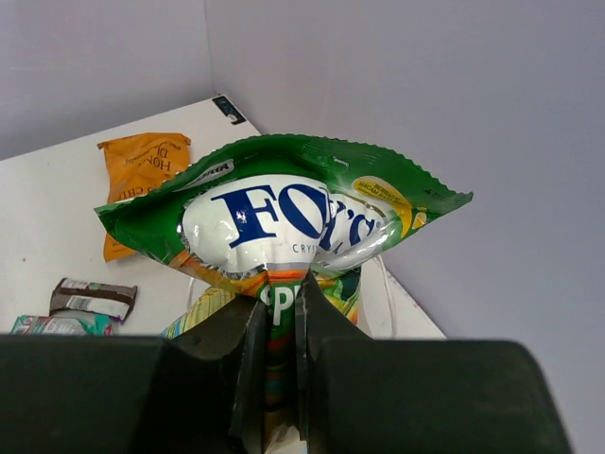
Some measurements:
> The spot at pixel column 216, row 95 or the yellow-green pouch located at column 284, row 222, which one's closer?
The yellow-green pouch located at column 284, row 222
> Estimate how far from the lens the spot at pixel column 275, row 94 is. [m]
0.713 meters
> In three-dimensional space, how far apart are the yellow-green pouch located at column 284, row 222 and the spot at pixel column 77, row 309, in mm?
538 millimeters
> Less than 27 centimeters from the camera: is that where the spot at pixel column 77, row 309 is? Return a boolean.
False
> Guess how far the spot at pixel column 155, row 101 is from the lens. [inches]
33.6 inches
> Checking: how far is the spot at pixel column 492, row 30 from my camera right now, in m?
0.343 meters
